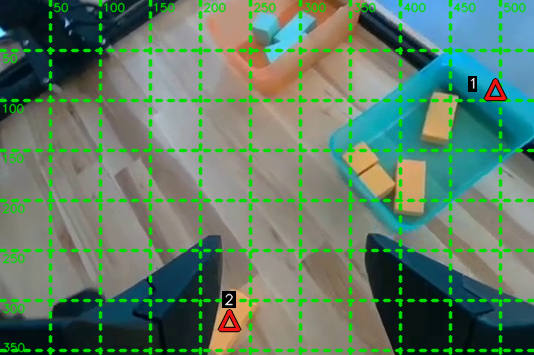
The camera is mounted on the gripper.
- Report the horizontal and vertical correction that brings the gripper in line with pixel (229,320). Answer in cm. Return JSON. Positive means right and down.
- {"right_cm": -4.7, "down_cm": 19.3}
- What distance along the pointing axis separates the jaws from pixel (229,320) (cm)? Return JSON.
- {"answer_cm": 18.4}
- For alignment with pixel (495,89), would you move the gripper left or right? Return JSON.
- {"answer": "right"}
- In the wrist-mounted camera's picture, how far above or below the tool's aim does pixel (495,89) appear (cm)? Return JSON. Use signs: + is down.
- {"down_cm": -2.9}
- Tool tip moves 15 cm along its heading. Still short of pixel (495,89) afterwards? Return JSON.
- {"answer": true}
